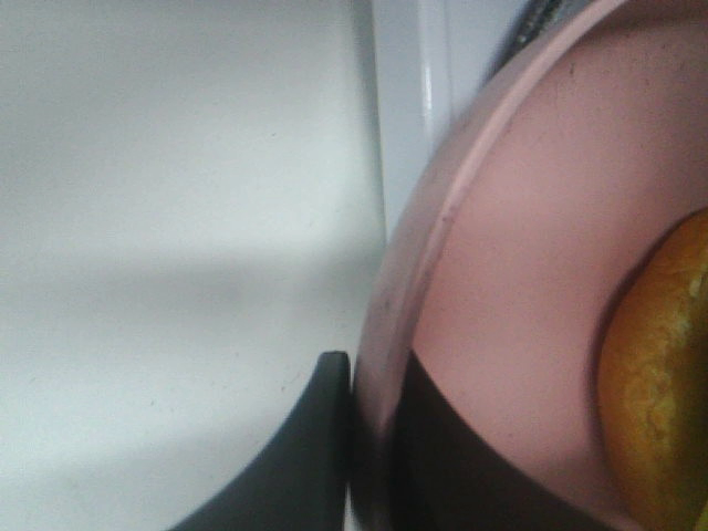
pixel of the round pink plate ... (520, 253)
